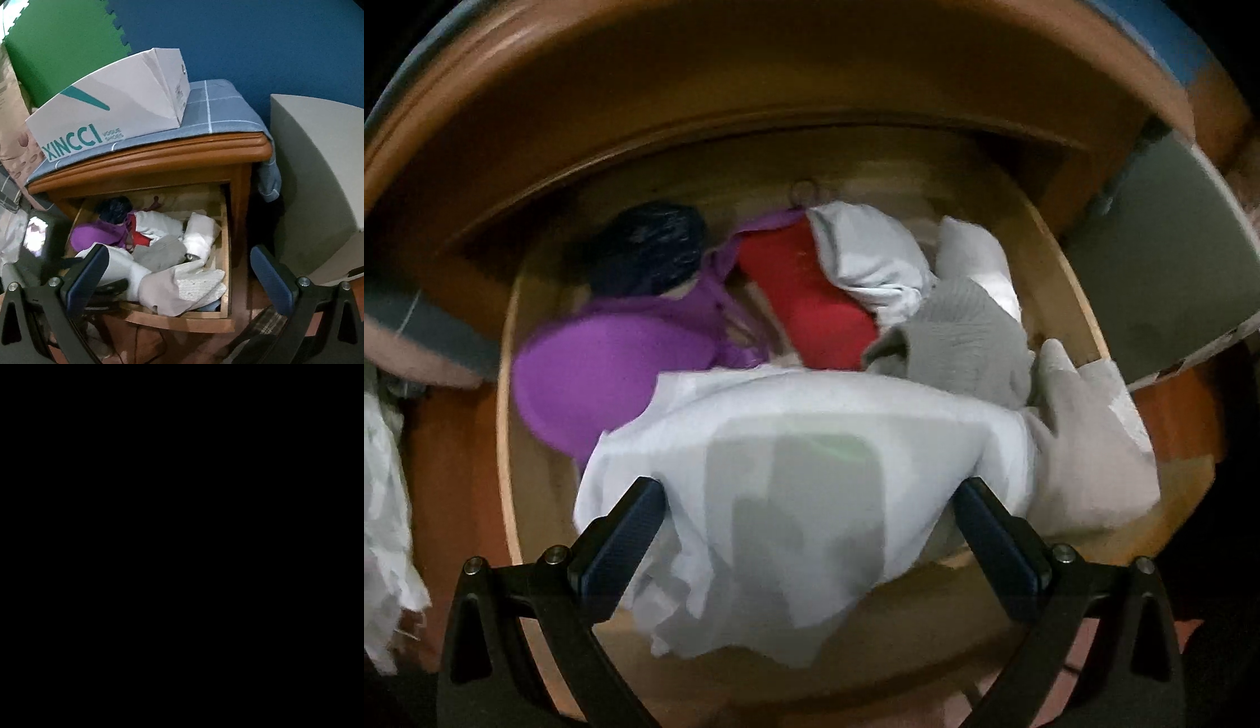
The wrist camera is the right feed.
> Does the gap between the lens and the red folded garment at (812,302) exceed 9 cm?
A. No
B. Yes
B.
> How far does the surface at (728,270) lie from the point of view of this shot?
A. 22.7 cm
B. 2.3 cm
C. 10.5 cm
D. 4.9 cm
A.
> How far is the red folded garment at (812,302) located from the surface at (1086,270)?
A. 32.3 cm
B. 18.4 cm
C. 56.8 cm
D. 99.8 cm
A.
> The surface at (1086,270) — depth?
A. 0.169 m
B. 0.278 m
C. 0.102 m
B.
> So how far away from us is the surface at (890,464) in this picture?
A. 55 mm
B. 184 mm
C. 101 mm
C.
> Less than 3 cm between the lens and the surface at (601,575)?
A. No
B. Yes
A.
